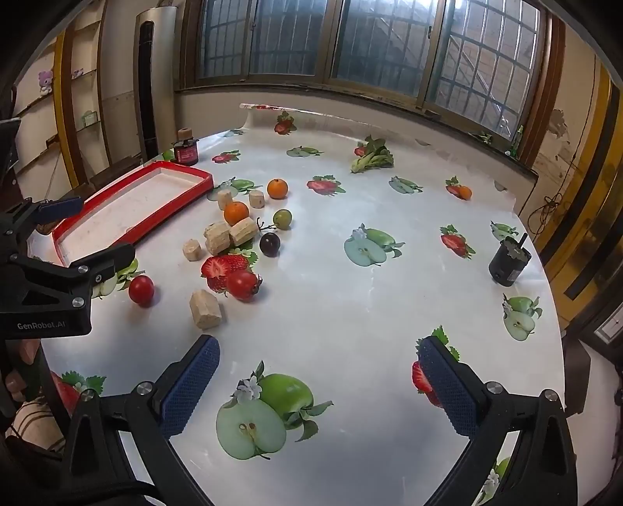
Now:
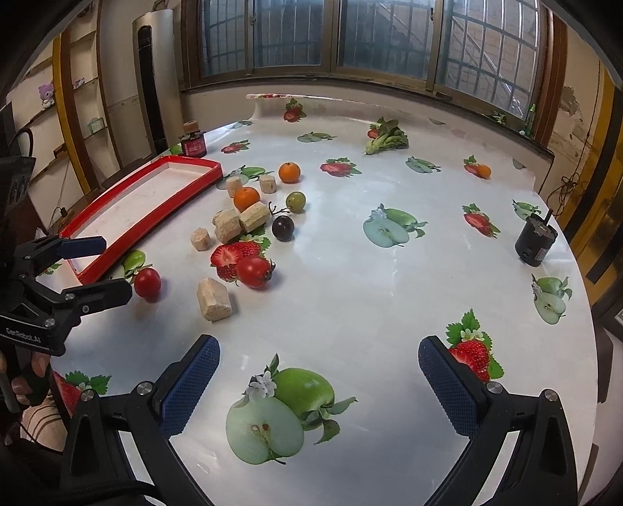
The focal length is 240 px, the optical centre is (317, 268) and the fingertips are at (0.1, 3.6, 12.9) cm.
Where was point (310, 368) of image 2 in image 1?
[292, 374]
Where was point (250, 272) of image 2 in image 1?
[239, 285]
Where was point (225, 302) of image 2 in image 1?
[216, 312]
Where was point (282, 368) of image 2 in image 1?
[267, 373]
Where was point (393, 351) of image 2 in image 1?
[369, 362]
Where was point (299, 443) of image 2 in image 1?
[282, 440]
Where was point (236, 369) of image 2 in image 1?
[226, 374]
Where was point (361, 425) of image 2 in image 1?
[339, 426]
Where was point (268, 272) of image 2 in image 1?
[256, 286]
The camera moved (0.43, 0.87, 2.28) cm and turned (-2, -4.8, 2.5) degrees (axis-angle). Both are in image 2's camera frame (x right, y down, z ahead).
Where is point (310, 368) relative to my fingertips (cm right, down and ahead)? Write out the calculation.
In image 1: (292, 374)
Lens distortion: small
With the camera's turn undone = (292, 374) rotated by (2, 4.8, -2.5) degrees = (317, 364)
Parallax in x = 317 − 310 = 7 px, too small to triangulate
Depth by eye ≈ 18.1 cm
Right of the camera ≈ -0.6 cm
Down from the camera ≈ 8.1 cm
From the fingertips = (right, down, depth) − fingertips = (-0.6, 8.1, 18.1) − (0.1, 3.6, 12.9) = (-0.7, 4.5, 5.2) cm
Between the fingers? no
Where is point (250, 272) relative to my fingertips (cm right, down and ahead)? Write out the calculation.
In image 1: (239, 285)
Lens distortion: small
With the camera's turn undone = (239, 285) rotated by (2, 4.8, -2.5) degrees = (261, 279)
Parallax in x = 261 − 250 = 11 px
Pixels from centre = 261 − 317 = -56 px
Depth = (focal length × move right − pixels from centre × move ahead) ÷ parallax = (240 × 0.43 − (-56) × 2.28) ÷ 11 = (103.2 − (-127.68)) ÷ 11 = 230.88 ÷ 11 = 21.0 cm
Right of the camera ≈ -6.1 cm
Down from the camera ≈ 0.4 cm
From the fingertips = (right, down, depth) − fingertips = (-6.1, 0.4, 21.0) − (0.1, 3.6, 12.9) = (-6.2, -3.2, 8.1) cm
Between the fingers? no
